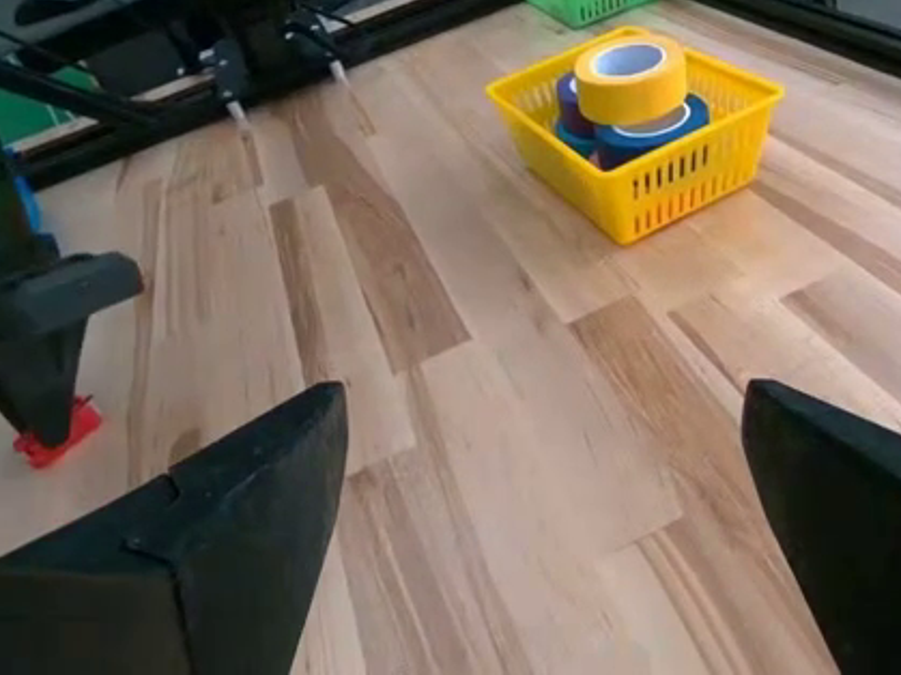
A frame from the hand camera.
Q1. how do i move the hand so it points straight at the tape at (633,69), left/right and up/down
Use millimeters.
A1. right 70, then up 34

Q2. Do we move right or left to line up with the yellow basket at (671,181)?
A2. right

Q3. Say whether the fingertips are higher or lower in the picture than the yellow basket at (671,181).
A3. lower

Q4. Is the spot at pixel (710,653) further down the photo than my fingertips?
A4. yes

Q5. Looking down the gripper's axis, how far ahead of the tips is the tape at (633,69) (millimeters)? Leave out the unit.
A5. 311

